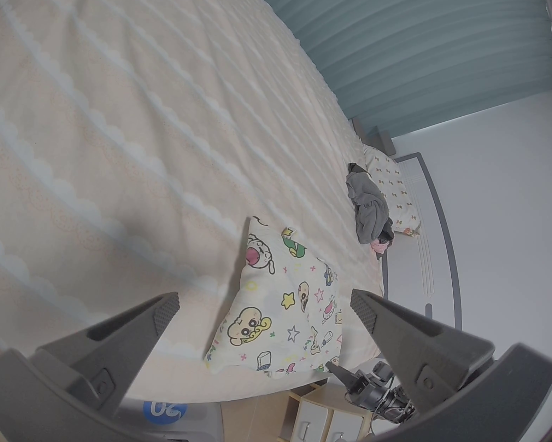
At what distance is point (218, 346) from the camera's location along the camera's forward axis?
17.1 centimetres

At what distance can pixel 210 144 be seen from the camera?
0.230 m

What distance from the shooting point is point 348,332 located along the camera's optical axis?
0.505 m

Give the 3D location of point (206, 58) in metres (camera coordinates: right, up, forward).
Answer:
(-0.120, 0.286, 0.238)

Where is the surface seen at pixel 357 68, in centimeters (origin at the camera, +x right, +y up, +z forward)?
(64.3, 113.4, 105.6)

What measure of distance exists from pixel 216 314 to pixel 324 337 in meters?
0.236

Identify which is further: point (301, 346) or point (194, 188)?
point (301, 346)

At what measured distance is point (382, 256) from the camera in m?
1.135

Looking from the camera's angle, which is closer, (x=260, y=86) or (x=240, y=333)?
(x=240, y=333)

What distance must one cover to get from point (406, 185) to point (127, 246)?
1.630 m

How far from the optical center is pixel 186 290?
0.572ft

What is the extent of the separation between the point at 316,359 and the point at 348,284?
0.314 metres

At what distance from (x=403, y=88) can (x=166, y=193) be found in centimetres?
181.3

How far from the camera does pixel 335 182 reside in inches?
23.76

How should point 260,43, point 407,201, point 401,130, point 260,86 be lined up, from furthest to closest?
point 401,130 > point 407,201 > point 260,43 > point 260,86

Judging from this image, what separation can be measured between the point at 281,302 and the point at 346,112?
70.25 inches

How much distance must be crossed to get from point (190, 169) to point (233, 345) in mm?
206

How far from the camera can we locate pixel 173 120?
188mm

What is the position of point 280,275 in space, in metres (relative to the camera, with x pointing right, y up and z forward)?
(0.006, -0.067, 0.222)

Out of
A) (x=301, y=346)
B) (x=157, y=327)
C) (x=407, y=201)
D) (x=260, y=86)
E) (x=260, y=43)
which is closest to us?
(x=157, y=327)

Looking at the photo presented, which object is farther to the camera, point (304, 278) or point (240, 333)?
point (304, 278)

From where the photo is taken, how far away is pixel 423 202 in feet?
3.645

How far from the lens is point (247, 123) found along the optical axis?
0.298 meters
